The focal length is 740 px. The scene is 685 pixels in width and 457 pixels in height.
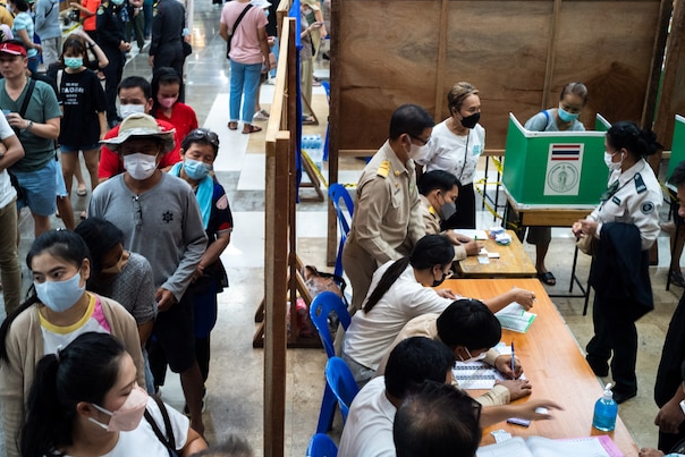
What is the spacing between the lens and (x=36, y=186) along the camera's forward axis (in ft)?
16.6

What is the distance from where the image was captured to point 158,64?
8552mm

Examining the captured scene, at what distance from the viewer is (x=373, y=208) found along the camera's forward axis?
4067mm

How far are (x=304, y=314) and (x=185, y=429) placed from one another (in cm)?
258

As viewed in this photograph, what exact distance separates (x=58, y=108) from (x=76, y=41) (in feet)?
3.07

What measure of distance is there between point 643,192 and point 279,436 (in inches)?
105

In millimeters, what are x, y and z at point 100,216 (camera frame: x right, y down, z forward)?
(-1123, -58, 3378)

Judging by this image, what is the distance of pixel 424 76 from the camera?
246 inches

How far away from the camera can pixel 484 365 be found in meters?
3.36

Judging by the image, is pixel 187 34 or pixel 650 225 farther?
pixel 187 34

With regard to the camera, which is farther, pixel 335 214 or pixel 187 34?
pixel 187 34

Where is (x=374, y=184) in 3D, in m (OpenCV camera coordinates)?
(0.17, -0.24, 4.05)

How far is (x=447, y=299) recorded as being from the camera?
3491 millimetres

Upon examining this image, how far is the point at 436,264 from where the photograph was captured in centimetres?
352

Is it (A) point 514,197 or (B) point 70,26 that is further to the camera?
(B) point 70,26

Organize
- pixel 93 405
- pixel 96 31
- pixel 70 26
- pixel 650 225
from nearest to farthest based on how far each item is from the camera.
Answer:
pixel 93 405 < pixel 650 225 < pixel 96 31 < pixel 70 26

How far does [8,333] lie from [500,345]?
218cm

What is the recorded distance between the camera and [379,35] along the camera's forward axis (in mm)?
6024

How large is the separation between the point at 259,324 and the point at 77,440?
10.1 ft

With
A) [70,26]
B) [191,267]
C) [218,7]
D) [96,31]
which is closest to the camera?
[191,267]

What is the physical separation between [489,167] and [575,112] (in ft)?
8.97

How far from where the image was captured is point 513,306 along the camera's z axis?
12.6 ft

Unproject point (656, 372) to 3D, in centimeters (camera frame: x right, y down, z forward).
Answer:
(197, 91, 479)
